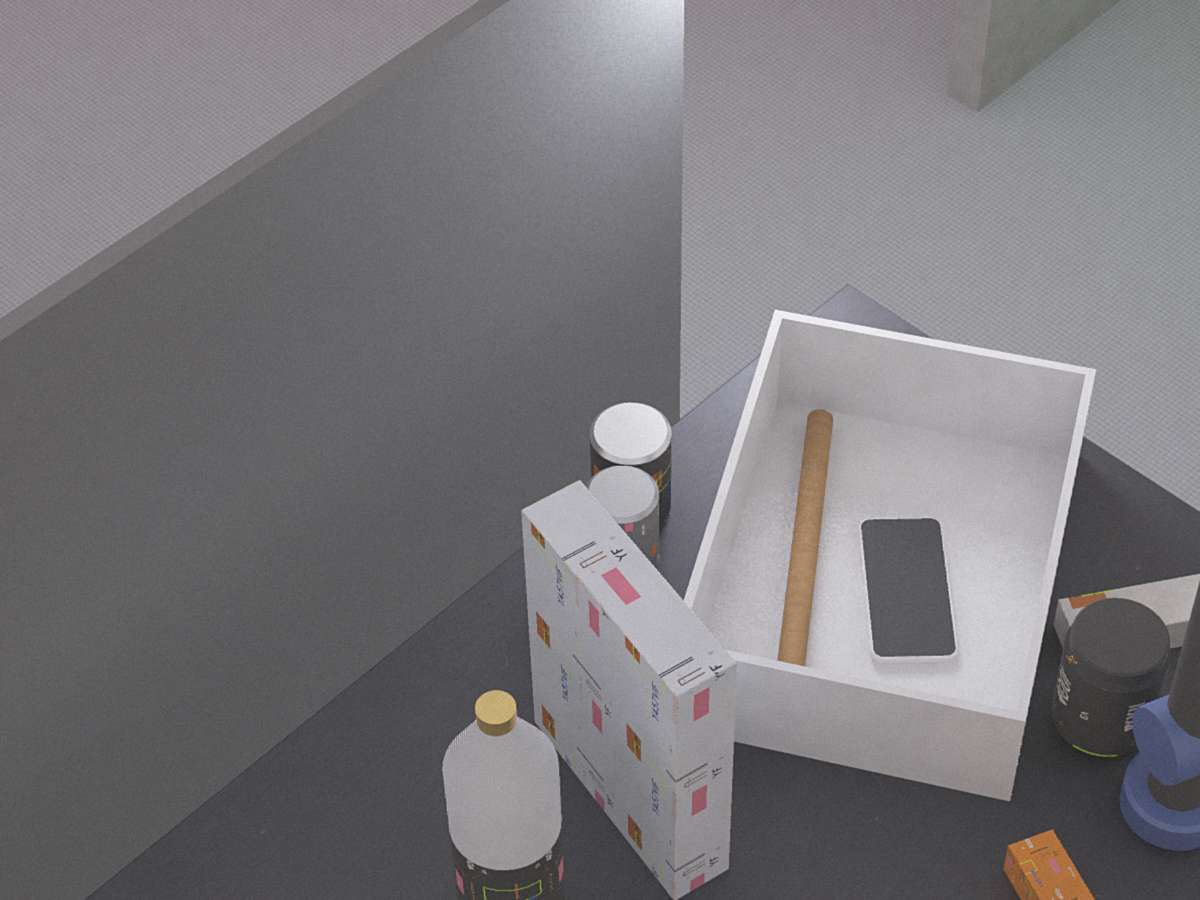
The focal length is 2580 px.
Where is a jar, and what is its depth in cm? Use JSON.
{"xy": [1109, 674], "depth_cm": 213.8}
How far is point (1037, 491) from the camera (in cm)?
241.6
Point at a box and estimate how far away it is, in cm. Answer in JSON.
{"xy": [630, 688], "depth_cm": 199.9}
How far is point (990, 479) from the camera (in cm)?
242.7
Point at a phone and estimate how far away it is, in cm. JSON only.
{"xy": [907, 590], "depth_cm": 233.4}
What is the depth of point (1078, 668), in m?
2.16
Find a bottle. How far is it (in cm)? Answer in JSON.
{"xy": [504, 807], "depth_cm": 192.5}
